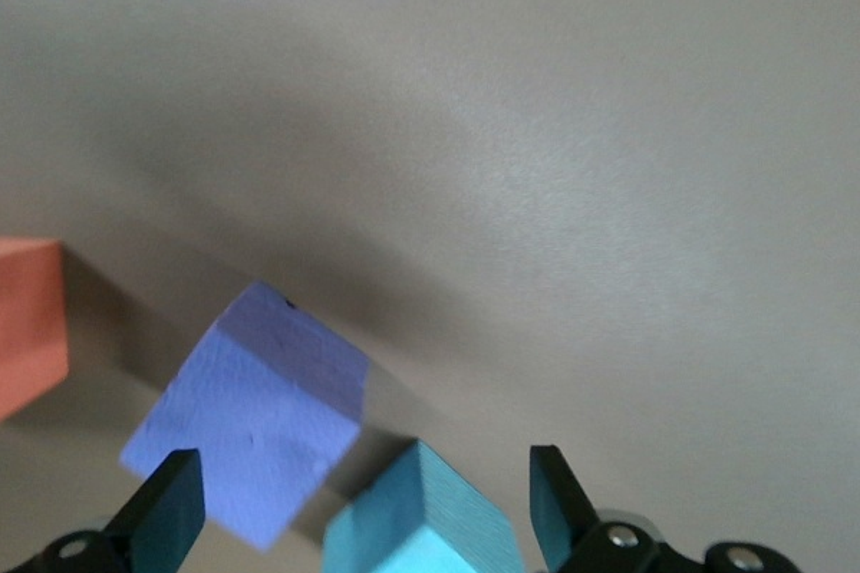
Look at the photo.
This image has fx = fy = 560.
Question: Teleop question: on the wrist feed, do I drive up or down to aim at the teal cube at x=422, y=530?
Answer: down

Question: In this wrist-cam shot, is the purple cube at x=250, y=430 on the left or the right side of the fingers?
Answer: left

Question: How much approach distance remains between the fingertips and the teal cube at x=422, y=530?
Answer: approx. 0.8 inches

Question: Give me the side offset to the teal cube at x=422, y=530, measured from the fingertips.
Answer: right 0.7 inches

